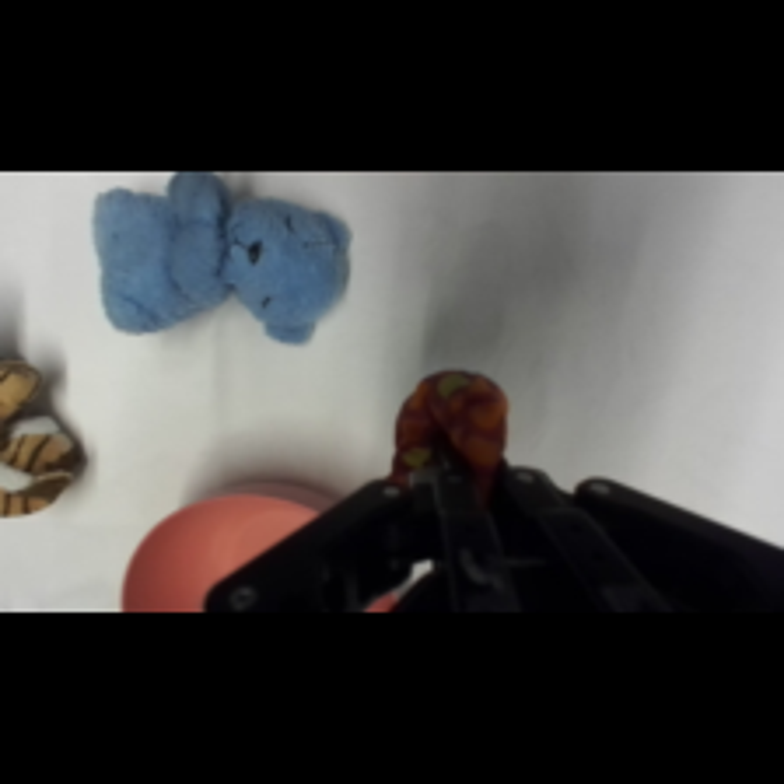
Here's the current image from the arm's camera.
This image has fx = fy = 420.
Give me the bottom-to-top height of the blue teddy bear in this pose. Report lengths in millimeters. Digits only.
66
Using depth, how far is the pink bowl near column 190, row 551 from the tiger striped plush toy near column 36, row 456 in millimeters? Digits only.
116
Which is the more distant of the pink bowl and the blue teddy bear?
pink bowl
